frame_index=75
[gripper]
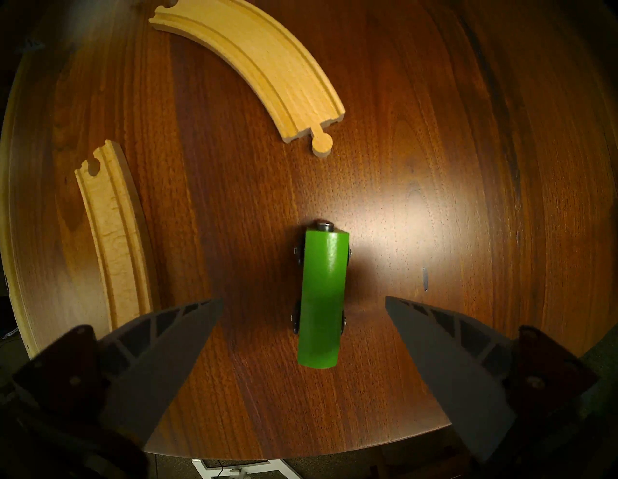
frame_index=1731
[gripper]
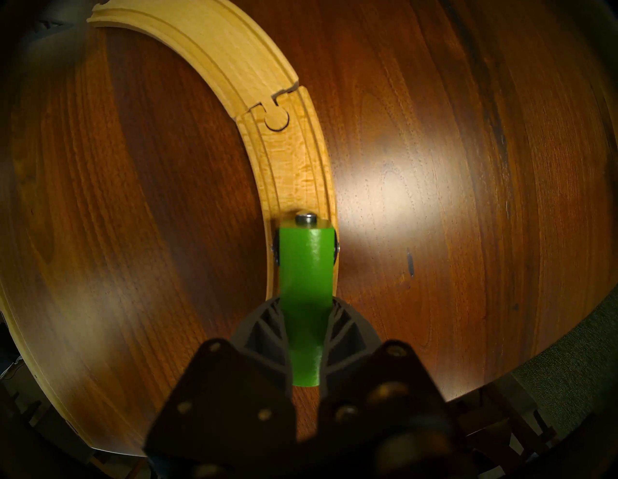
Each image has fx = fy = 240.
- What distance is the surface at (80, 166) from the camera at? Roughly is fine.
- The surface at (80, 166) is at a depth of 0.13 metres.
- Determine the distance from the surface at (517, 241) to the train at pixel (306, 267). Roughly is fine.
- The train at pixel (306, 267) lies at a distance from the surface at (517, 241) of about 0.15 metres.
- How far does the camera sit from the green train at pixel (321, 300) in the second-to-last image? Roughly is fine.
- The camera sees the green train at pixel (321, 300) in the second-to-last image at a depth of 0.12 metres.
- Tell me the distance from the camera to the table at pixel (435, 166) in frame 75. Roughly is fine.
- The z-distance from the camera to the table at pixel (435, 166) in frame 75 is 0.14 metres.
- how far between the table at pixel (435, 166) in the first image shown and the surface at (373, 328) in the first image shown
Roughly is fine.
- The surface at (373, 328) in the first image shown lies at a distance from the table at pixel (435, 166) in the first image shown of about 0.11 metres.
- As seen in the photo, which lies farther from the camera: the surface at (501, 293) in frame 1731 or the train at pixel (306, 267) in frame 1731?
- As for the surface at (501, 293) in frame 1731 and the train at pixel (306, 267) in frame 1731, the farther away is the surface at (501, 293) in frame 1731.
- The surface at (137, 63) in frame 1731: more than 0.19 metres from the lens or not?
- No.
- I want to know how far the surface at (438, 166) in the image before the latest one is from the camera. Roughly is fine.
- The surface at (438, 166) in the image before the latest one has a depth from the camera of 0.14 metres.
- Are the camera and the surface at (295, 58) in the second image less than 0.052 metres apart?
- No.
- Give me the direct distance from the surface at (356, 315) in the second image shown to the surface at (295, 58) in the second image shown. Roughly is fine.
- Measured in 3D, the distance from the surface at (356, 315) in the second image shown to the surface at (295, 58) in the second image shown is 0.14 metres.
